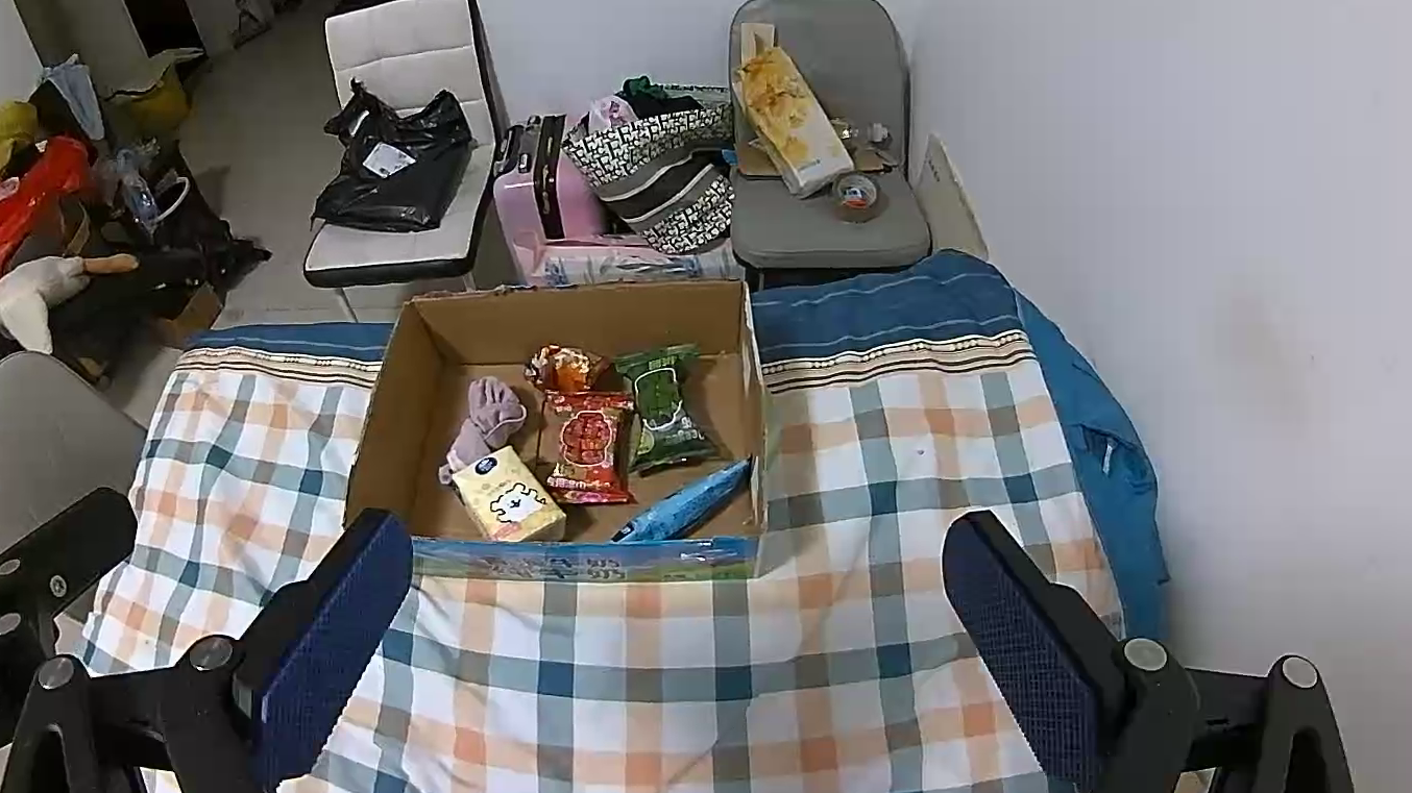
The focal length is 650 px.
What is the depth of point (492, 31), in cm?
131.5
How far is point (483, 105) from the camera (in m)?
1.397
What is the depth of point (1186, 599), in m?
0.418
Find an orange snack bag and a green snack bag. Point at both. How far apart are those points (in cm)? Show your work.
Orange snack bag: at (566, 369), depth ≈ 60.8 cm
Green snack bag: at (665, 407), depth ≈ 56.4 cm
Gap in the image plane ≈ 9.9 cm
Depth gap = 60.8 - 56.4 = 4.4 cm
Straight-line distance = √(gap in the image plane² + depth gap²) = √(9.9² + 4.4²) = 10.8 cm
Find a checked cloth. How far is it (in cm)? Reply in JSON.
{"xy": [681, 718], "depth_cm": 44.0}
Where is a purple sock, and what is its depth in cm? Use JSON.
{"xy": [490, 416], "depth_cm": 57.4}
